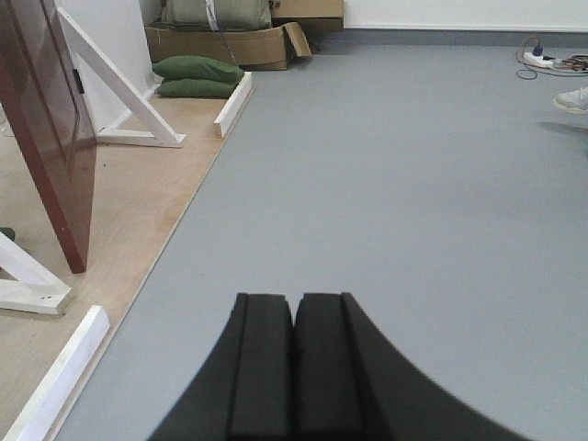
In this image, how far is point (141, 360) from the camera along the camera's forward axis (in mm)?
1162

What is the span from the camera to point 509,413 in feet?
3.348

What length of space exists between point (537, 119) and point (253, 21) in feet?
5.381

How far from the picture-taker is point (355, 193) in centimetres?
175.8

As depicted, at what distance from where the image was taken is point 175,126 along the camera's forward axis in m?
2.235

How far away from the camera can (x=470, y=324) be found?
48.37 inches

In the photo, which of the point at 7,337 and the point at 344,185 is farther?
the point at 344,185

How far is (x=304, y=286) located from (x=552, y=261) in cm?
77.9

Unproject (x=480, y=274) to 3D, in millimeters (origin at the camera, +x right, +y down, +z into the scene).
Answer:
(567, 209, 1387)

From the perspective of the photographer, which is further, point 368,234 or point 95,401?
point 368,234

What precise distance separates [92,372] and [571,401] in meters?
1.138

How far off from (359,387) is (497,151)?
2111 mm

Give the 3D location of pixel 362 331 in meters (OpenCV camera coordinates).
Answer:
(0.018, 0.033, 0.119)

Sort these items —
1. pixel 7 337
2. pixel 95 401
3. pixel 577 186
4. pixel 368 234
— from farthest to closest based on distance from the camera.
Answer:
1. pixel 577 186
2. pixel 368 234
3. pixel 7 337
4. pixel 95 401

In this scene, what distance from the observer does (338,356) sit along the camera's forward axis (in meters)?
0.113

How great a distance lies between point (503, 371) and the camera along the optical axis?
1110 millimetres

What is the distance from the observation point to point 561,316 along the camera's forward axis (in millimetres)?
1247

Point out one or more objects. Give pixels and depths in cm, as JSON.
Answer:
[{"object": "plywood platform", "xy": [147, 211], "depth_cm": 166.7}, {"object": "low white batten", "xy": [55, 386], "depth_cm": 102.4}, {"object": "white brace", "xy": [119, 92], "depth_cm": 193.5}, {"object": "cardboard box", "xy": [230, 44], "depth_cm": 278.9}]
